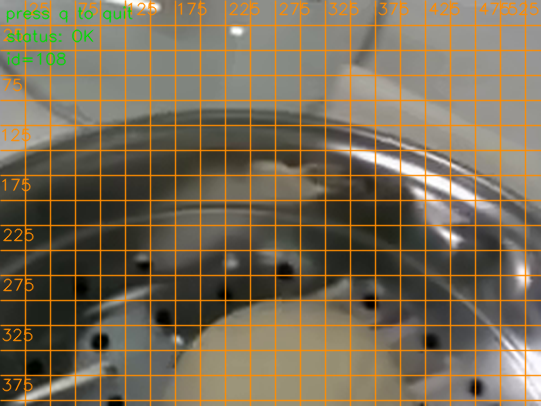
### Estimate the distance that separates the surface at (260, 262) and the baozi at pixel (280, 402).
2.6 in.

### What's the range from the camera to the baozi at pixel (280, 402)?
8.8 in.

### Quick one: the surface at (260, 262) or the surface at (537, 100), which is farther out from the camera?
The surface at (537, 100).

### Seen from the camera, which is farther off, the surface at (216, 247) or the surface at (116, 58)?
The surface at (116, 58).

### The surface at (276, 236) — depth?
11.0 in.

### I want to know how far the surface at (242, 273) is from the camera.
10.8 in.

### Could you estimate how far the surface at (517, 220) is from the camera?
9.6 in.

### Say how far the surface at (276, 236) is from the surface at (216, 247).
0.9 in.

